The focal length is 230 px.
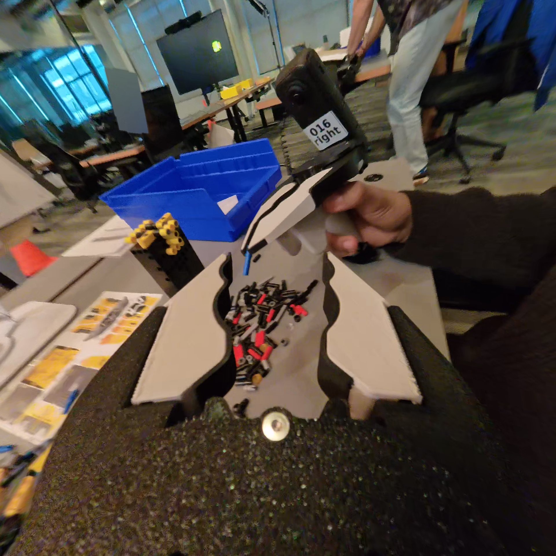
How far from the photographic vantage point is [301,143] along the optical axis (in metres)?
3.225

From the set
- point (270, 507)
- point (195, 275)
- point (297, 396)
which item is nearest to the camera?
point (270, 507)

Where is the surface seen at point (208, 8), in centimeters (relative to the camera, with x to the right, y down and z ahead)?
(-141.8, -553.2, 478.9)

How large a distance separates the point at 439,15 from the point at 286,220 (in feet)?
5.721

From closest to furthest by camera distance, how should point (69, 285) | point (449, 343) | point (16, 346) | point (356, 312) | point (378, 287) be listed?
point (356, 312) → point (449, 343) → point (378, 287) → point (16, 346) → point (69, 285)

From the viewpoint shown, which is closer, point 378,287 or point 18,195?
point 378,287

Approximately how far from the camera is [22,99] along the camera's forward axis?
496.8 centimetres

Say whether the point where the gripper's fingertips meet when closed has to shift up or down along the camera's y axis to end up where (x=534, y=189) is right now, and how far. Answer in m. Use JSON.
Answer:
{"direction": "up", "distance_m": 0.497}

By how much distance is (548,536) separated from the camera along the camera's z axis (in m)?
0.112

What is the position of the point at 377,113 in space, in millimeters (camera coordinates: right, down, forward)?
(1425, -2352, 3332)

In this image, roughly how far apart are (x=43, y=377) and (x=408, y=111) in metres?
1.957

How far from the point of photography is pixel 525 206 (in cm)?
23.3

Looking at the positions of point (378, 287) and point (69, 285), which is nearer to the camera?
point (378, 287)

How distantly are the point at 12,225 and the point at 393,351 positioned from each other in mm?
452

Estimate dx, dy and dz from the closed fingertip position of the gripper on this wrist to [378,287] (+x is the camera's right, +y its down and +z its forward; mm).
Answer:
(110, 25, 103)

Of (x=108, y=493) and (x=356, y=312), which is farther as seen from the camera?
(x=356, y=312)

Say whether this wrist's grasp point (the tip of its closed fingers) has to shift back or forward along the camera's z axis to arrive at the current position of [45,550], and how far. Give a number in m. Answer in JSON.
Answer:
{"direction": "back", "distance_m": 0.114}

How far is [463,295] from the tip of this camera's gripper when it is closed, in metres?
0.261

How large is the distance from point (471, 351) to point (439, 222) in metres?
0.128

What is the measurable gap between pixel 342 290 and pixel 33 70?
8354 millimetres

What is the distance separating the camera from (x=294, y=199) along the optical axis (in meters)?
0.188

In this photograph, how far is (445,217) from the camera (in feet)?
0.787

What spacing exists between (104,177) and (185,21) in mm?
3408

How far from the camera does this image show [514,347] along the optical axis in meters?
0.167

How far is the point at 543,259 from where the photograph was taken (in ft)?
0.744

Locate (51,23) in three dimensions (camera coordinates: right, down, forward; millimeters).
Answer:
(-4749, -5325, 4882)

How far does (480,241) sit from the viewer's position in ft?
0.780
